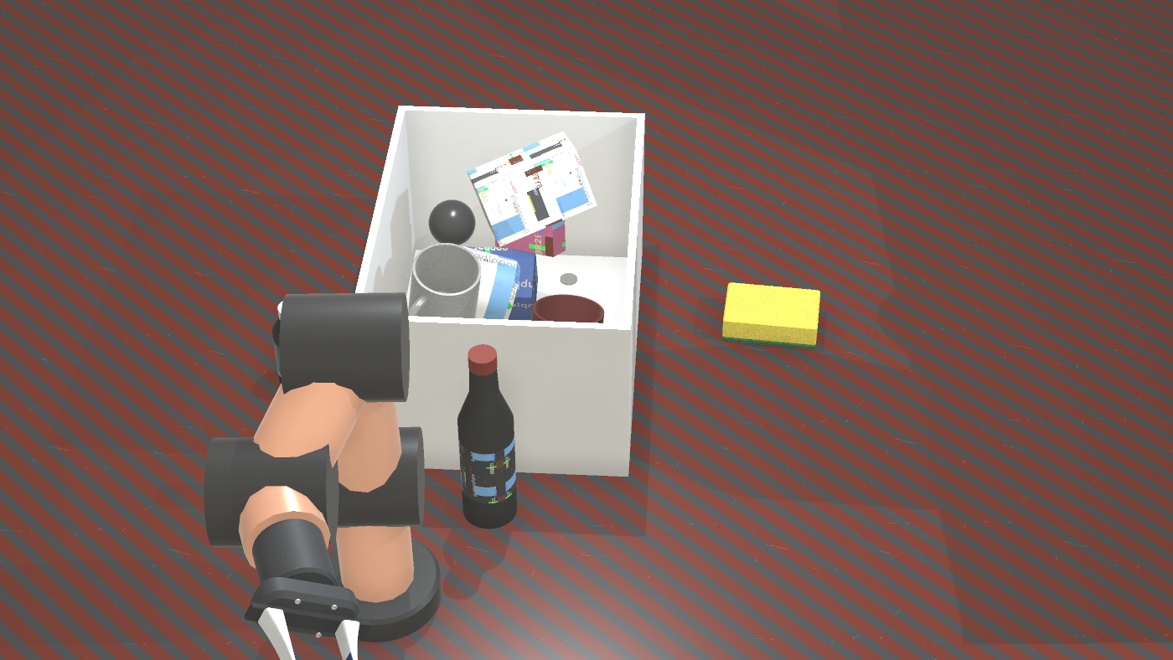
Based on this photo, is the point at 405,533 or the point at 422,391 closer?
the point at 405,533

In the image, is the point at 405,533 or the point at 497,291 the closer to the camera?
the point at 405,533

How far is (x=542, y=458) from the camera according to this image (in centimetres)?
220.0

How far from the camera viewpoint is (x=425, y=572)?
6.744ft

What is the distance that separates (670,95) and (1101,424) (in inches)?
32.70

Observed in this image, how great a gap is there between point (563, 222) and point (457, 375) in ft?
1.010

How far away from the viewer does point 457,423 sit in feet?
6.816

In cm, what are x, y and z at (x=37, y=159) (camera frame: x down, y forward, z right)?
(-23.3, 267.3, -75.0)

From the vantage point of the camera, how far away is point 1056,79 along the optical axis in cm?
281.5

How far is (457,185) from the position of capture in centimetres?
244.5

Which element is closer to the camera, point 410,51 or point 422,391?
point 422,391

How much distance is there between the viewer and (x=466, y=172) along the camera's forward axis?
2431 millimetres

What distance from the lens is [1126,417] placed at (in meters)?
2.282

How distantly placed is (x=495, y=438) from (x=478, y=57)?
37.47 inches

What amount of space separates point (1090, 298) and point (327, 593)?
46.74 inches

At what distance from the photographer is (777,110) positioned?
2.758 meters

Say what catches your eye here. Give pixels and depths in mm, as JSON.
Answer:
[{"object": "sponge", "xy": [771, 316], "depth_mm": 2367}, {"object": "ball", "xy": [452, 222], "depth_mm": 2348}]

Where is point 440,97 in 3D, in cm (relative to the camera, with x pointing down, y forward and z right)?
(-33.1, 278.3, -20.8)
